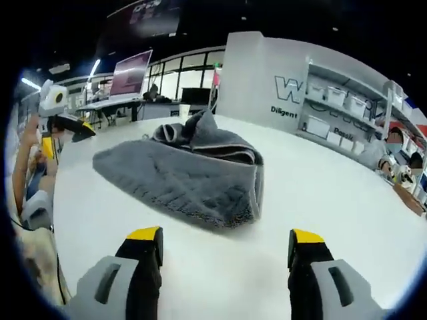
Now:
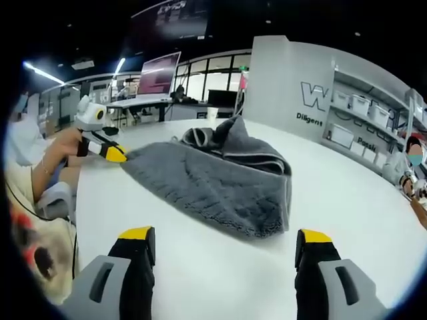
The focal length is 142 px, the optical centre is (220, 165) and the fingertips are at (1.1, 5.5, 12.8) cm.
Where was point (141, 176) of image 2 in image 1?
[111, 174]
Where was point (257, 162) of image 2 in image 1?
[226, 153]
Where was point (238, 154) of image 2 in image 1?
[206, 146]
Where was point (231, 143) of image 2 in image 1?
[200, 136]
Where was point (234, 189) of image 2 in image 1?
[201, 180]
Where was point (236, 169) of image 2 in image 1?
[204, 161]
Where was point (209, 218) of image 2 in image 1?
[176, 210]
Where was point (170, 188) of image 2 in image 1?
[138, 183]
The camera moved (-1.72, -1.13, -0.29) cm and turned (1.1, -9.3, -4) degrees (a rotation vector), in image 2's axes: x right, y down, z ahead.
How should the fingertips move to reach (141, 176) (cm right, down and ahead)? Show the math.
Same point in image 1: (111, 174)
Lens distortion: too large to triangulate
Depth ≈ 22.6 cm
Right of the camera ≈ -14.3 cm
Down from the camera ≈ 1.9 cm
From the fingertips = (right, down, depth) - fingertips = (-14.3, 1.9, 22.6) - (1.1, 5.5, 12.8) = (-15.4, -3.6, 9.8) cm
Is that point where the fingertips would close? no
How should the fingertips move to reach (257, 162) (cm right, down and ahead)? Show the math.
Same point in image 1: (226, 153)
Lens distortion: small
Without the rotation = (226, 153) rotated by (-1.1, 9.3, 4) degrees = (250, 157)
Shift in x = 250 - 257 = -7 px, too small to triangulate
Depth ≈ 29.8 cm
Right of the camera ≈ 7.9 cm
Down from the camera ≈ -0.7 cm
From the fingertips = (right, down, depth) - fingertips = (7.9, -0.7, 29.8) - (1.1, 5.5, 12.8) = (6.8, -6.2, 17.0) cm
Is that point where the fingertips would close? no
